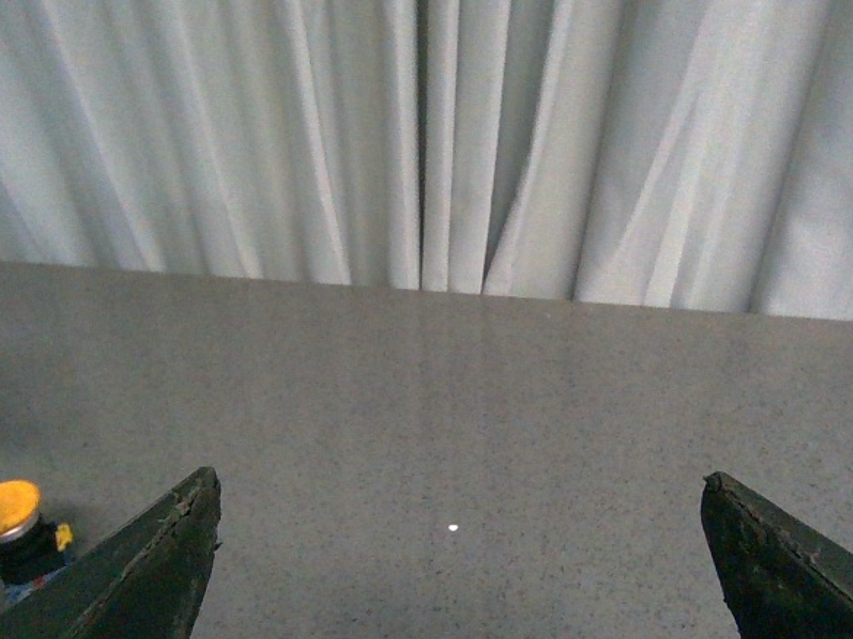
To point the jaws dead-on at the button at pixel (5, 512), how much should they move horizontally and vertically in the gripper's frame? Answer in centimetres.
Go 23.2 cm to the left and 16.2 cm down.
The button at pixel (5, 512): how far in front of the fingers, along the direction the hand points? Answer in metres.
0.154 m along the approach axis.
